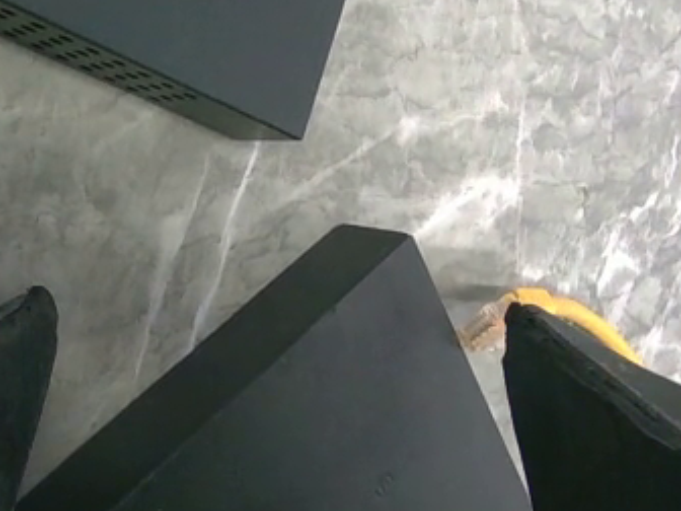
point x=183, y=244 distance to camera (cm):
17
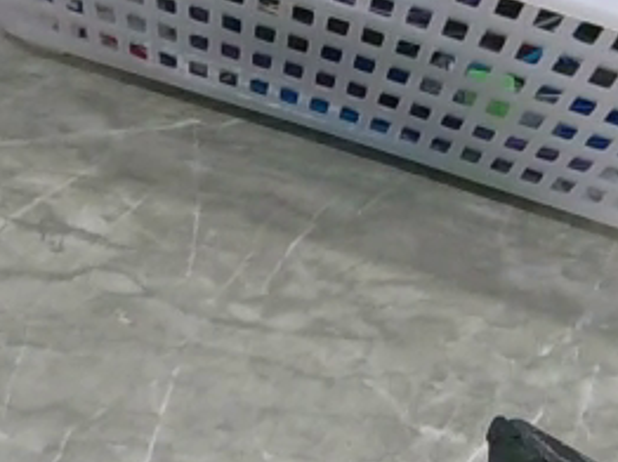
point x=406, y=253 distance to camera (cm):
30
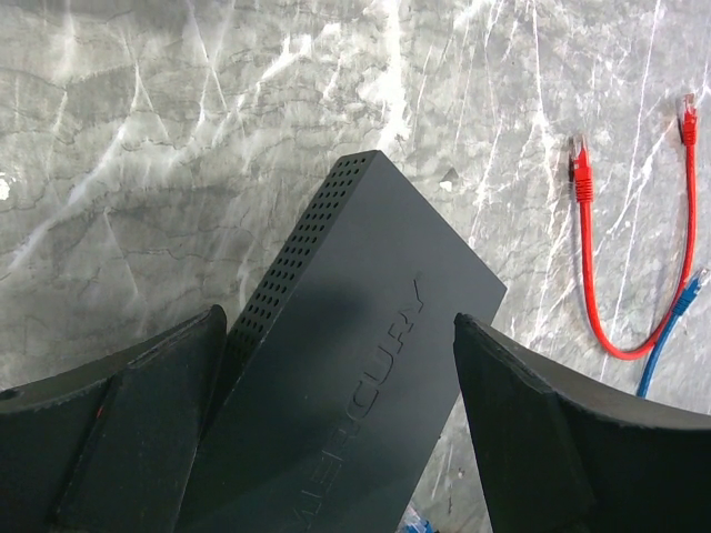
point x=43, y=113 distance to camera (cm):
12
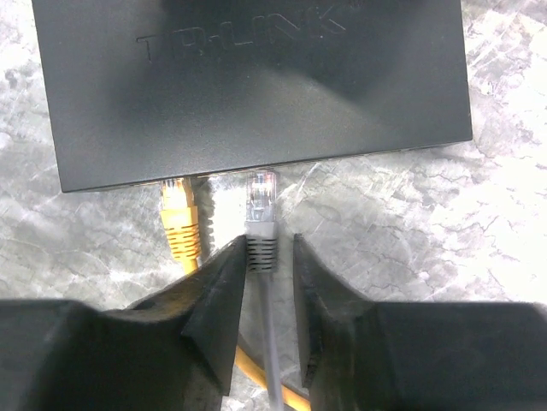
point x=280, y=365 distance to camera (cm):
16
